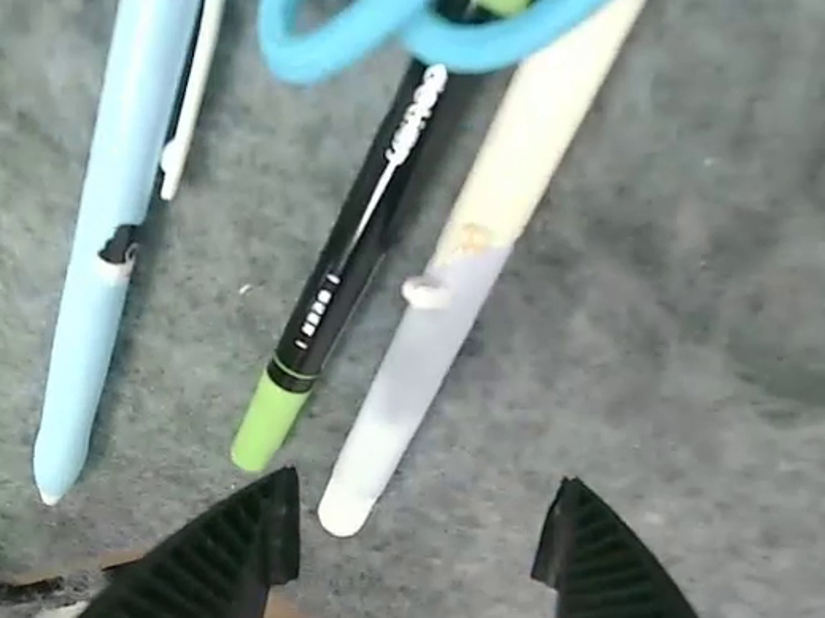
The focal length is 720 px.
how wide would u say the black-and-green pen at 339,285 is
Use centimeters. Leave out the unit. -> 1.1
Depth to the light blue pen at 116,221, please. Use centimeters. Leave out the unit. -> 13.1
